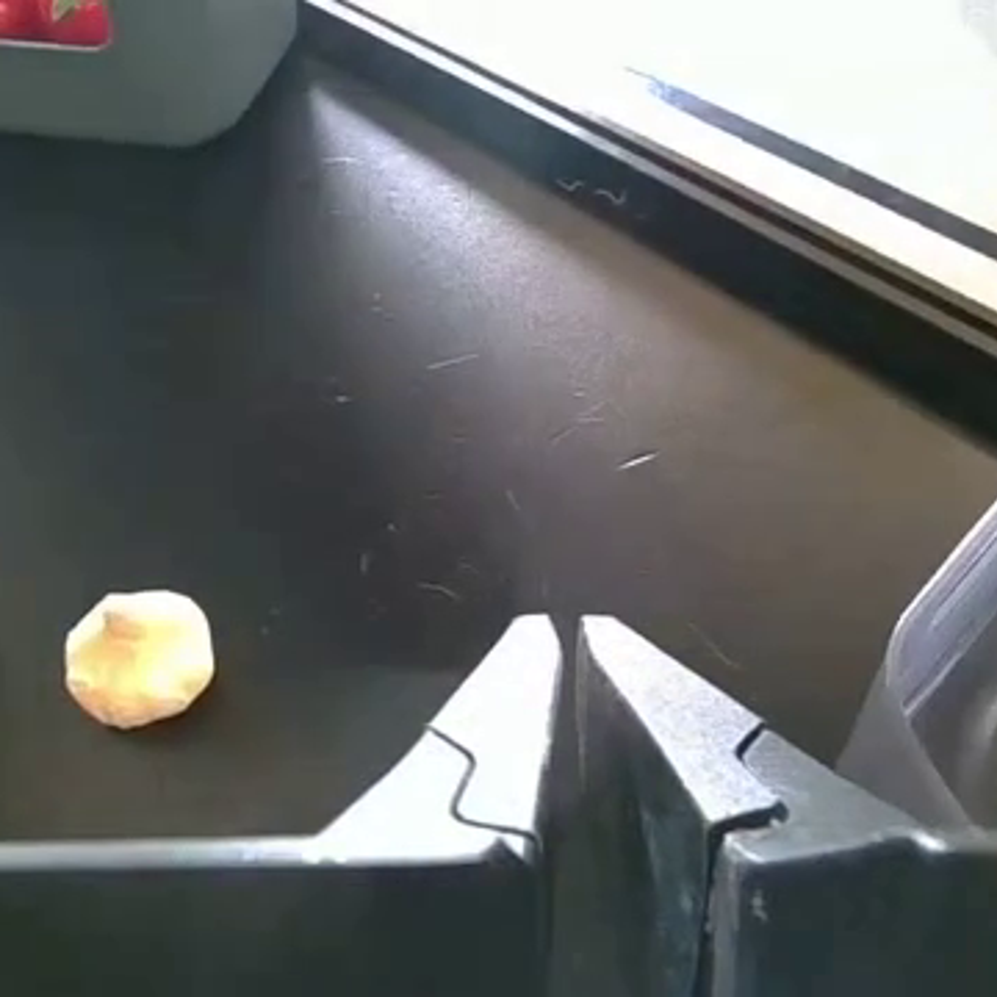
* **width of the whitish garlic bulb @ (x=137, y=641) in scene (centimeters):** 3.4
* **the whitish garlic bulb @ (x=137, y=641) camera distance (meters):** 0.222
